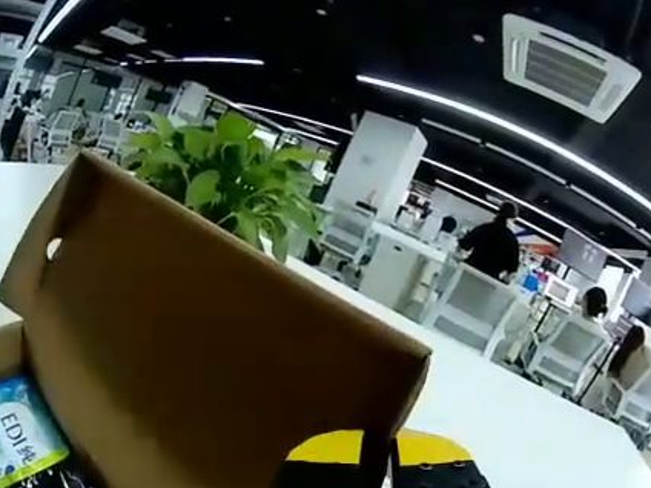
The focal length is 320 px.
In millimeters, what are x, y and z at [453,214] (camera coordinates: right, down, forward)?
(2128, -542, 5128)

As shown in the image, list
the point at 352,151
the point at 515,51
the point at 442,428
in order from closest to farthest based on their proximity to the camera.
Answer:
1. the point at 442,428
2. the point at 515,51
3. the point at 352,151

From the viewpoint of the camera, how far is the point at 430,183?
533.9 cm

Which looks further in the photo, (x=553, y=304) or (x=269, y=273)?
(x=553, y=304)

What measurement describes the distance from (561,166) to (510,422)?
4.56 m

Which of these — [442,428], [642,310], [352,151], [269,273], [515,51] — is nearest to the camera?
[269,273]

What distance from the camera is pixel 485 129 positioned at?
4.08m

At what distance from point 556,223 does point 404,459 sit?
19.423 feet

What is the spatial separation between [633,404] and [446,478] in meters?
2.89

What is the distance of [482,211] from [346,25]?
3.65 meters

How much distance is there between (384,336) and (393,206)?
5501 millimetres

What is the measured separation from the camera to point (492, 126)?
390.3 centimetres

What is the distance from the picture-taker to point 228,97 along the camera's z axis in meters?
5.62

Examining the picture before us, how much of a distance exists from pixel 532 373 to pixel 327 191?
445.2 cm

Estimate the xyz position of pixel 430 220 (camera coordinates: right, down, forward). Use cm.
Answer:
(174.6, -42.4, 522.3)

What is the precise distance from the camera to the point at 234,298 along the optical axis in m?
0.13

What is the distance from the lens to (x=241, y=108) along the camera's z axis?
5.58m

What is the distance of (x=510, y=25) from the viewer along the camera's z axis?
1446mm

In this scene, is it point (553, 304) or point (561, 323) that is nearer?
point (561, 323)

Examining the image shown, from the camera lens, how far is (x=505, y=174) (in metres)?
4.79

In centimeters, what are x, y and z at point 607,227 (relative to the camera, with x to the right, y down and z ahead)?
(490.0, -48.2, 412.2)

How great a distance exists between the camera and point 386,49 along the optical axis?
304.5cm

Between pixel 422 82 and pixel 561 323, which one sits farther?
pixel 422 82
